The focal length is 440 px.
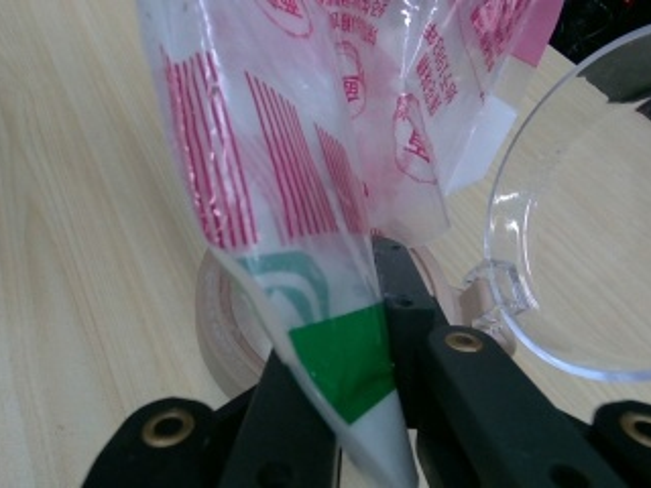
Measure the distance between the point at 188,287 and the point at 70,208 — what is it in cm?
8.2

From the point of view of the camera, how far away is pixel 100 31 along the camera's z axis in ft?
1.122

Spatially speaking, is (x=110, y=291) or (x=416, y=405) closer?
(x=416, y=405)

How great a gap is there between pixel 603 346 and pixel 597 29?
6.101ft

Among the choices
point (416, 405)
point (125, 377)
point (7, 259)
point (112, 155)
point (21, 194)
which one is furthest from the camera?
point (112, 155)

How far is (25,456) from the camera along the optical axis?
0.557ft

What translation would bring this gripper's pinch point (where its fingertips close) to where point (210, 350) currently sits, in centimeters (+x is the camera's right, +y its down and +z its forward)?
(-3.9, 2.3, 0.7)

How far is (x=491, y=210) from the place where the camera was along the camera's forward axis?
13.7cm

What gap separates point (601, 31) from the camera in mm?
1659

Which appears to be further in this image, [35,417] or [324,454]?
[35,417]

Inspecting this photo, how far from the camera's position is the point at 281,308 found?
70mm

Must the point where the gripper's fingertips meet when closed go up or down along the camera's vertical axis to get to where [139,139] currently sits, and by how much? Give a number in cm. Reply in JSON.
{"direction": "up", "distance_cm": 7.4}

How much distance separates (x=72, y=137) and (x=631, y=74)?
0.285 m

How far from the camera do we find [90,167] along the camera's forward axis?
0.854 ft

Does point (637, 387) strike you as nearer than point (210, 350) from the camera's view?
No

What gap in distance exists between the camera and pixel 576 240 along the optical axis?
31.1 centimetres

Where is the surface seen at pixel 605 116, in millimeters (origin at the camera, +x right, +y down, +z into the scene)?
(78, -35, 123)

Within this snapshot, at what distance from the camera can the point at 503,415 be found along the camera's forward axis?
0.184 feet

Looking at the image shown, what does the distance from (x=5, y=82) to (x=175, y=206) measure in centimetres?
15.5

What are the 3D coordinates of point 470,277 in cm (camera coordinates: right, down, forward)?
(4.6, 1.1, 14.0)

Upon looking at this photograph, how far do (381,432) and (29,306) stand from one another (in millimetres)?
200

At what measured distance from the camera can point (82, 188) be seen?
0.251 m

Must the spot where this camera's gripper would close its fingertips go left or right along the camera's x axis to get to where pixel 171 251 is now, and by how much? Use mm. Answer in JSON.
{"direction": "left", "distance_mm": 91}

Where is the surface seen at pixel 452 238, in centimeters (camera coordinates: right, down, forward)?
(8.2, -0.3, 28.6)

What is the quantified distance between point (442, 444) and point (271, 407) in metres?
0.028

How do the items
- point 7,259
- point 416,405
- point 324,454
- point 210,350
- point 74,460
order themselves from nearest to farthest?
point 324,454 → point 416,405 → point 210,350 → point 74,460 → point 7,259

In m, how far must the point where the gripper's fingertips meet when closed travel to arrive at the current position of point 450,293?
0.046
